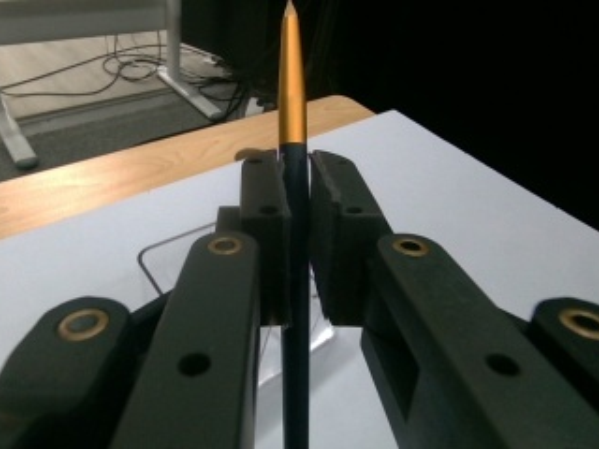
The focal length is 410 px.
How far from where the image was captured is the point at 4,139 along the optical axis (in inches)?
50.03

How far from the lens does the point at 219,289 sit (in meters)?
0.07

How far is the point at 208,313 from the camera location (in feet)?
0.20

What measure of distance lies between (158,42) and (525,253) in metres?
2.17

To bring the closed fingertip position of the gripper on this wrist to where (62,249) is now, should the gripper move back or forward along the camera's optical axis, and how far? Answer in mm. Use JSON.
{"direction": "forward", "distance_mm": 201}

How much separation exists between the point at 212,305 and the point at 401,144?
1.682 feet

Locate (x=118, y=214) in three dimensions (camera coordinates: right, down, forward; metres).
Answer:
(-0.161, -0.009, 0.350)

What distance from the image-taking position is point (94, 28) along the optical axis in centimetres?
145.6

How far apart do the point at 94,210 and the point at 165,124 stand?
1.36 meters

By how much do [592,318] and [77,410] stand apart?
7.6cm

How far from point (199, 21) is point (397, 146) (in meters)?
1.56

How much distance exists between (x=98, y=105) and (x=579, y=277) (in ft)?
5.57

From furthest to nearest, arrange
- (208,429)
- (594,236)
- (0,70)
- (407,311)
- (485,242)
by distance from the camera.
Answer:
(0,70) → (594,236) → (485,242) → (407,311) → (208,429)

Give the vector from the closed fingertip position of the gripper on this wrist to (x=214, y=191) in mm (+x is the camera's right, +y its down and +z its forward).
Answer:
(-83, -28, 293)

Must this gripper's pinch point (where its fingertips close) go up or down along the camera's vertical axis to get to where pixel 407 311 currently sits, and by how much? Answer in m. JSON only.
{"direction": "down", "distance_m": 0.019}

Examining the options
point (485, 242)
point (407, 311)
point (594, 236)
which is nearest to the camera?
point (407, 311)

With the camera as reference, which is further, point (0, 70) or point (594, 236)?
point (0, 70)

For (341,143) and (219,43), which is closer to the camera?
(341,143)

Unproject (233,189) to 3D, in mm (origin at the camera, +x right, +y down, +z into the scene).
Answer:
(-68, -35, 409)

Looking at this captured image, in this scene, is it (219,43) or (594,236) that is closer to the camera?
(594,236)

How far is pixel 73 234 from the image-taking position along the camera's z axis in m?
0.32

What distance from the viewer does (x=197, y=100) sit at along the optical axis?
68.04 inches

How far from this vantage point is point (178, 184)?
396 mm

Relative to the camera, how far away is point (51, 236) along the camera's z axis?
0.32 m

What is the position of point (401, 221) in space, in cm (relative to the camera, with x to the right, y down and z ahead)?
(10.3, -0.3, 42.5)

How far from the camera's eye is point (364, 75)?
1499 mm

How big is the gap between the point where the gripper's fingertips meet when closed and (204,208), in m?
0.29
